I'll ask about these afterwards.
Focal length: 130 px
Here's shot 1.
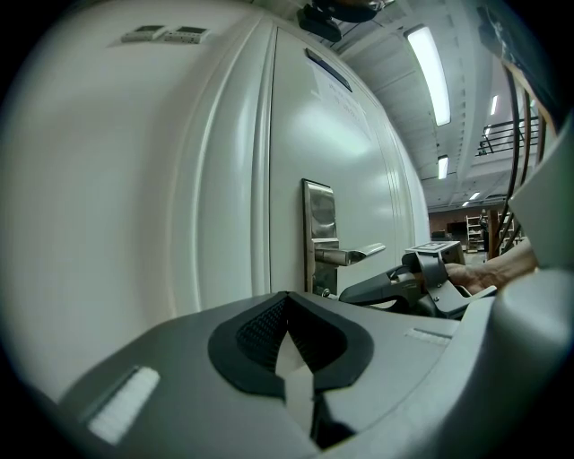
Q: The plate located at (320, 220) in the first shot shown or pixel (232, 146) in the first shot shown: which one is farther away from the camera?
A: The plate located at (320, 220) in the first shot shown
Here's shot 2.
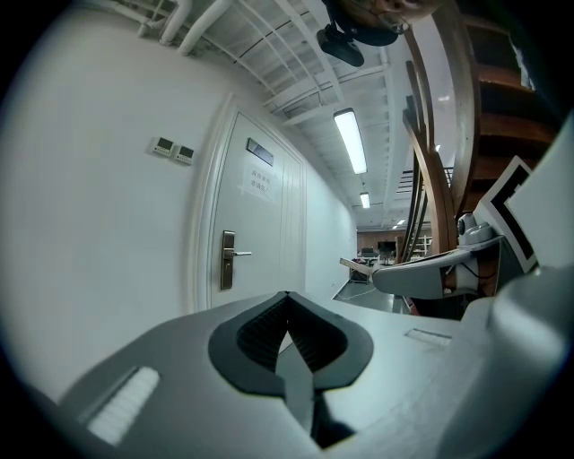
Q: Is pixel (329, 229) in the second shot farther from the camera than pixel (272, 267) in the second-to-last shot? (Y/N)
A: Y
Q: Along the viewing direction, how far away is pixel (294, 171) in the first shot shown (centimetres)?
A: 20.7 centimetres
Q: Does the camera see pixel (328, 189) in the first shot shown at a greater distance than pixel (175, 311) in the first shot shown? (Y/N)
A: Y
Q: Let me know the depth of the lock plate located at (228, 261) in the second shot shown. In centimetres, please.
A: 69.7 centimetres
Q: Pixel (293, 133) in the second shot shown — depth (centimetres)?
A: 136.7 centimetres
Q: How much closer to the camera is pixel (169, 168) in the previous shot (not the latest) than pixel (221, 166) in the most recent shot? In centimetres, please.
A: 57.9 centimetres
